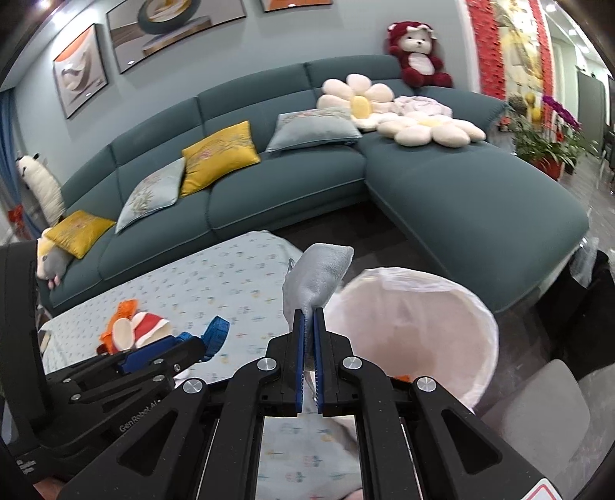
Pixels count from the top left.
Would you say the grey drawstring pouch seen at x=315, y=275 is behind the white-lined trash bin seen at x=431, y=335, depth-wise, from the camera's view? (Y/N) N
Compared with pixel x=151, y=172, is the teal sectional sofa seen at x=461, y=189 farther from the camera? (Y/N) N
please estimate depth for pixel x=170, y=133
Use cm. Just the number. 118.2
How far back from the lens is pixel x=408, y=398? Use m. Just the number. 0.066
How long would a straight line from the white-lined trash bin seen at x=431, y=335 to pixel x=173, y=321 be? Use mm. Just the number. 498
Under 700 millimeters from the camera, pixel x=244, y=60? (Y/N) N
